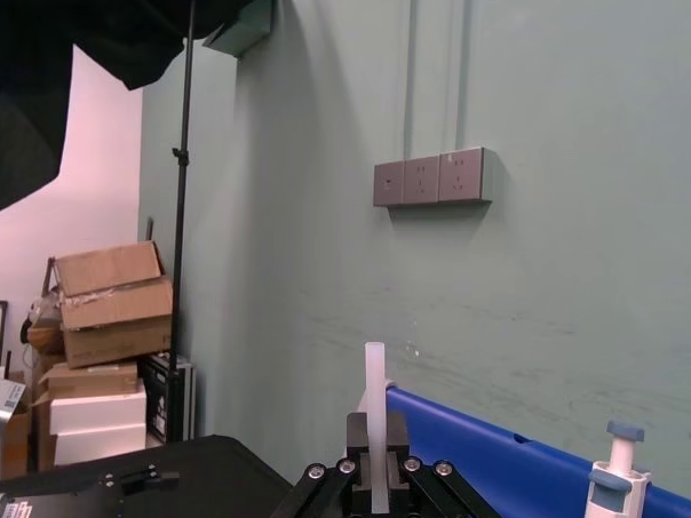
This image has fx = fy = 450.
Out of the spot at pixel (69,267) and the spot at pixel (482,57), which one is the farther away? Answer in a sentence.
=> Comparing the spot at pixel (482,57) and the spot at pixel (69,267), the more distant object is the spot at pixel (69,267).
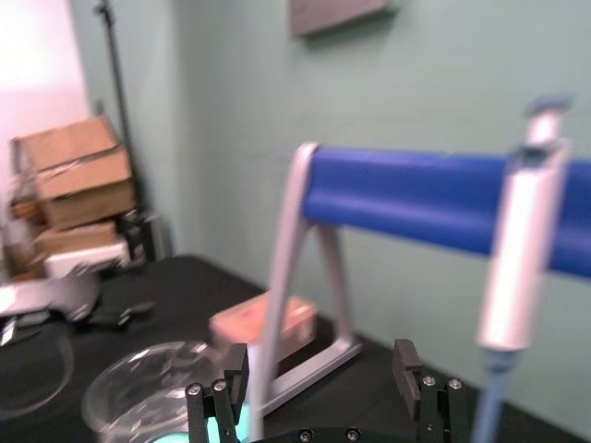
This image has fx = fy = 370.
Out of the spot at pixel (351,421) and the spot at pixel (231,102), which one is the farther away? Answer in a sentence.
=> Comparing the spot at pixel (231,102) and the spot at pixel (351,421), the more distant object is the spot at pixel (231,102).
